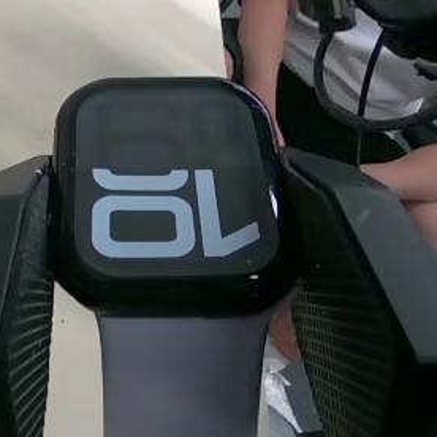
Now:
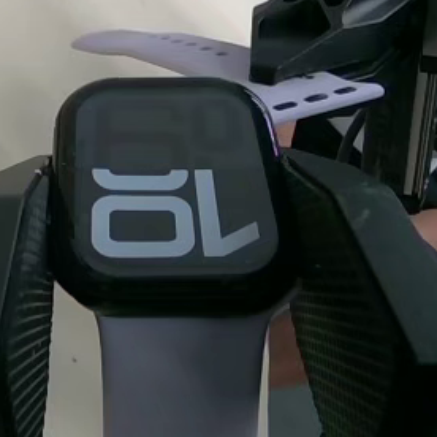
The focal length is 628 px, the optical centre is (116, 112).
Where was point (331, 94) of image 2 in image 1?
moved
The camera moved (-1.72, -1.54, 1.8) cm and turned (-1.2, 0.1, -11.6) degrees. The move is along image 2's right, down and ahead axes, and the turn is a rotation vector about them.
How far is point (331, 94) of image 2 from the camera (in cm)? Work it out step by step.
Match in image 1: it moved, so can't triangulate
Depth ≈ 13.2 cm
